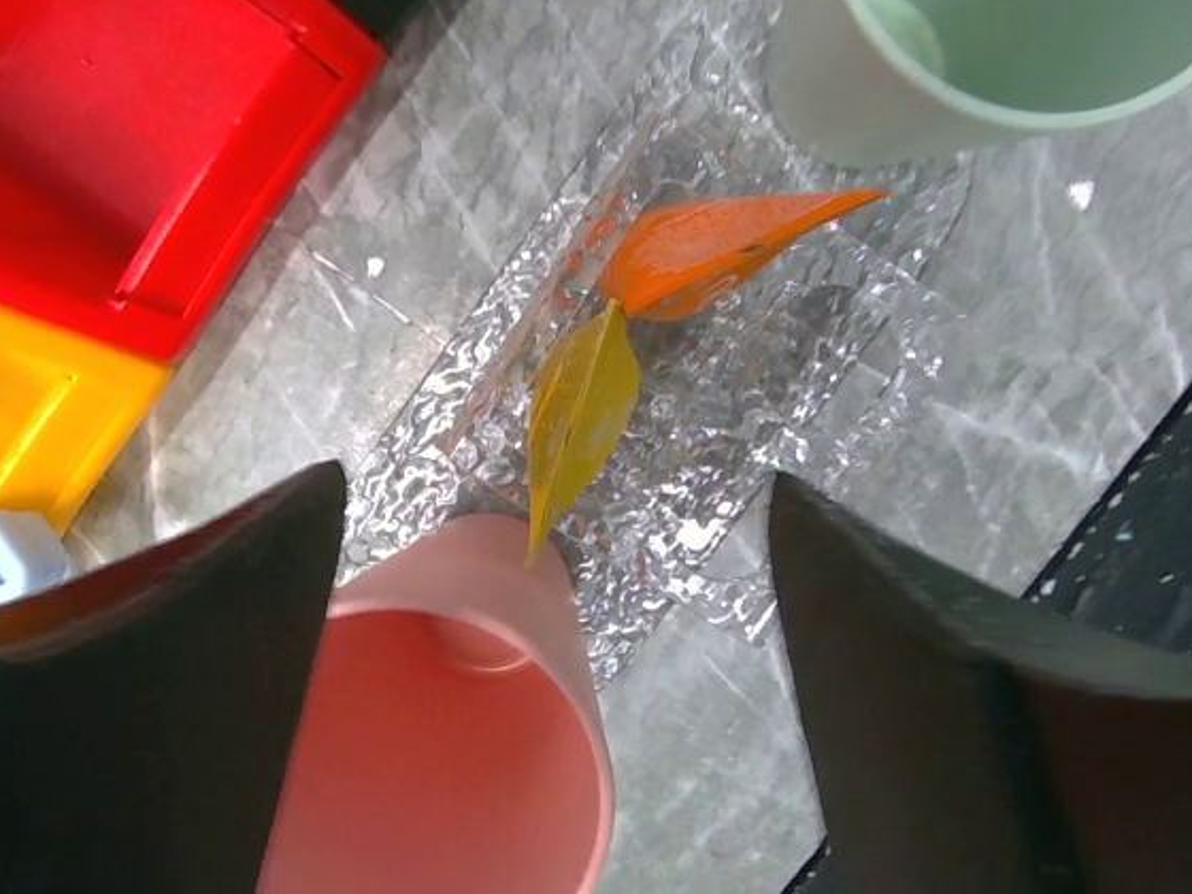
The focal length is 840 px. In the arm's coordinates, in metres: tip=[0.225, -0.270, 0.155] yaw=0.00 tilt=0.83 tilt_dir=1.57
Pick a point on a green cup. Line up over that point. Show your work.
Green cup: at (967, 9)
Where the gripper would land: (555, 487)
Error right in the picture ≈ 0.119 m
Error up in the picture ≈ 0.130 m
Picture right, in the arm's axes = (cos(yaw), sin(yaw)) = (cos(0.00), sin(0.00)) = (1.000, 0.000)
Picture up, in the arm's axes = (-sin(yaw), cos(yaw)) = (0.000, 1.000)
Move = error right × picture right + error up × picture up = 0.119 × (1.000, 0.000) + 0.130 × (0.000, 1.000) = (0.119, 0.130) m
Goal = tip + move = (0.225, -0.270) + (0.119, 0.130) = (0.344, -0.140) m
Distance to move = √(0.119² + 0.130²) = 0.176 m
Lined up to begin with (within 0.02 m)? 0.176 ≥ 0.02, so no
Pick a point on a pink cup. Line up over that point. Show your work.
Pink cup: at (452, 765)
Where the gripper would land: (555, 487)
Error right in the picture ≈ -0.033 m
Error up in the picture ≈ -0.095 m
Picture right, in the arm's axes = (cos(yaw), sin(yaw)) = (cos(0.00), sin(0.00)) = (1.000, 0.000)
Picture up, in the arm's axes = (-sin(yaw), cos(yaw)) = (0.000, 1.000)
Move = error right × picture right + error up × picture up = -0.033 × (1.000, 0.000) + (-0.095) × (0.000, 1.000) = (-0.033, -0.095) m
Goal = tip + move = (0.225, -0.270) + (-0.033, -0.095) = (0.192, -0.365) m
Distance to move = √((-0.033)² + (-0.095)²) = 0.101 m
Lined up to begin with (within 0.02 m)? 0.101 ≥ 0.02, so no
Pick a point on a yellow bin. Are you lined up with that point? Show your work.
Yellow bin: at (22, 403)
Where the gripper would land: (555, 487)
Error right in the picture ≈ -0.168 m
Error up in the picture ≈ 0.006 m
Picture right, in the arm's axes = (cos(yaw), sin(yaw)) = (cos(0.00), sin(0.00)) = (1.000, 0.000)
Picture up, in the arm's axes = (-sin(yaw), cos(yaw)) = (0.000, 1.000)
Move = error right × picture right + error up × picture up = -0.168 × (1.000, 0.000) + 0.006 × (0.000, 1.000) = (-0.168, 0.006) m
Goal = tip + move = (0.225, -0.270) + (-0.168, 0.006) = (0.057, -0.264) m
Distance to move = √((-0.168)² + 0.006²) = 0.168 m
Lined up (within 0.02 m)? 0.168 ≥ 0.02, so no
